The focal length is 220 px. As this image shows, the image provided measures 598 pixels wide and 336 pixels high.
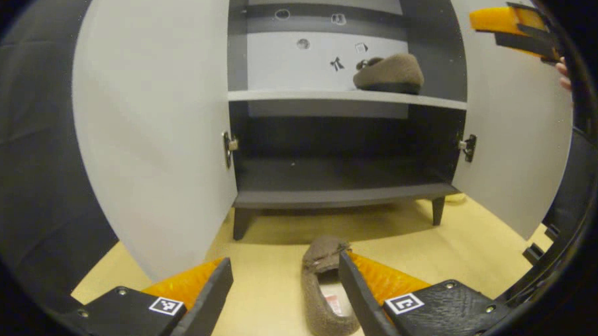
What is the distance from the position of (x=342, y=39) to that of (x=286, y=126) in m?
0.345

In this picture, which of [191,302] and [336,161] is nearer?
[191,302]

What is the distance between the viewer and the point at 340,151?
1.967 feet

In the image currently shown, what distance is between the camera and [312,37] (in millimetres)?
505

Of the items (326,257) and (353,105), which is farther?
(353,105)

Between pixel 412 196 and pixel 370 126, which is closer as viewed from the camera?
pixel 412 196

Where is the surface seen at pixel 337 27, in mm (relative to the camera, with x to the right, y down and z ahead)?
(124, -462, 484)

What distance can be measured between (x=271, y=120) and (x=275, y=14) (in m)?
0.386

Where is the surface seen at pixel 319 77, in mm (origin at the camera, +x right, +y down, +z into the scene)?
(64, -294, 557)

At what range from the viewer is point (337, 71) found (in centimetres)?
54.5

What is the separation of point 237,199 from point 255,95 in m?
0.215

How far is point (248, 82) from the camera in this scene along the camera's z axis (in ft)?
1.895

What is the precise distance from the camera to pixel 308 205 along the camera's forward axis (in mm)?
374

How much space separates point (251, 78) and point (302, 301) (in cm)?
65.3

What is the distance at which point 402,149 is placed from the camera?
60.1 cm

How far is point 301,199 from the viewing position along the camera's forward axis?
0.380m

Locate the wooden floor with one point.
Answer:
(265,308)

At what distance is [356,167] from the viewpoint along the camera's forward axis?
50.3 cm
